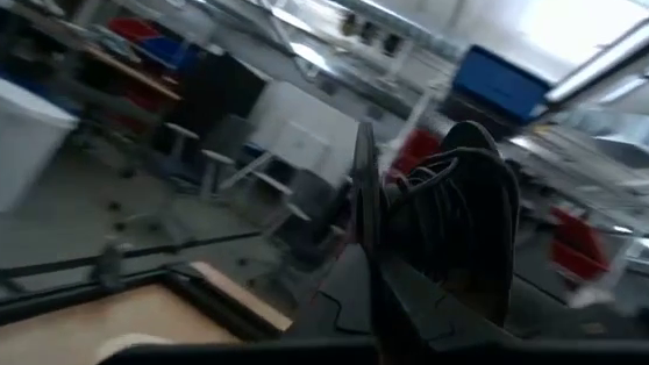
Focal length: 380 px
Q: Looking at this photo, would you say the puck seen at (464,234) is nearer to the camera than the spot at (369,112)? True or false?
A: True
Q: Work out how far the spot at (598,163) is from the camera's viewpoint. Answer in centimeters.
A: About 347.5 centimeters
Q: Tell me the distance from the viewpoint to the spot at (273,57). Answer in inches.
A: About 190.2 inches
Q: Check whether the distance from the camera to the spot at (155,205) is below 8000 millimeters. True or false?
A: True
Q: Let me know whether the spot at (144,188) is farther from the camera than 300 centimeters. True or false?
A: True
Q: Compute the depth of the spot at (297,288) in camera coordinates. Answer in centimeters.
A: About 289.0 centimeters
